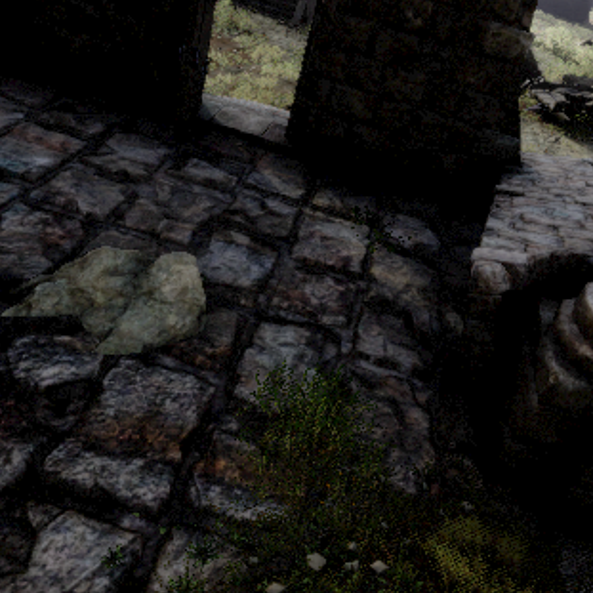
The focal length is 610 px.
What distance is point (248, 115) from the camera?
31.4 feet

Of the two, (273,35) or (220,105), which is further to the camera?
(273,35)

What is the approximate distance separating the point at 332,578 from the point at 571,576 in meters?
1.82

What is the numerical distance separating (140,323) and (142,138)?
3789 millimetres

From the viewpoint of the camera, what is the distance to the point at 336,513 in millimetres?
4521

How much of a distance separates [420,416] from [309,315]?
1504mm

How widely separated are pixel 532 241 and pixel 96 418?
4082 mm

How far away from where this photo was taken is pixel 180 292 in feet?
18.8

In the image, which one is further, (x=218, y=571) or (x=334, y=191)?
(x=334, y=191)

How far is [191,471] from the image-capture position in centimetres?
473

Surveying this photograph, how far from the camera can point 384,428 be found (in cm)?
539

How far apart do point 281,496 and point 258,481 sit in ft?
0.70

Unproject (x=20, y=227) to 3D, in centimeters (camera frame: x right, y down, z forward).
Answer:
(-274, -73, 636)

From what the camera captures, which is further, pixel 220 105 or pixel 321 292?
pixel 220 105

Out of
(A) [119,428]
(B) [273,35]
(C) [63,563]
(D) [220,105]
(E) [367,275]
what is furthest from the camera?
(B) [273,35]

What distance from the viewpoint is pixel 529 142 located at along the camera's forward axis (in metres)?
17.0

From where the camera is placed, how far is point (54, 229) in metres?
6.46

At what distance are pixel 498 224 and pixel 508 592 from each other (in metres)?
3.33

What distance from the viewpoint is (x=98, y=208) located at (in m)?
6.90

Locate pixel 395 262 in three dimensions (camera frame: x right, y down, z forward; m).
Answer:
(1.24, -0.45, 7.41)

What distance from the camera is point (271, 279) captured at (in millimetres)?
6625

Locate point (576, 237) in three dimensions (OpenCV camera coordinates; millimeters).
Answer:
(2779, -594, 5777)

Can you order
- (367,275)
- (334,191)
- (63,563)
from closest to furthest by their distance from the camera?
(63,563) → (367,275) → (334,191)
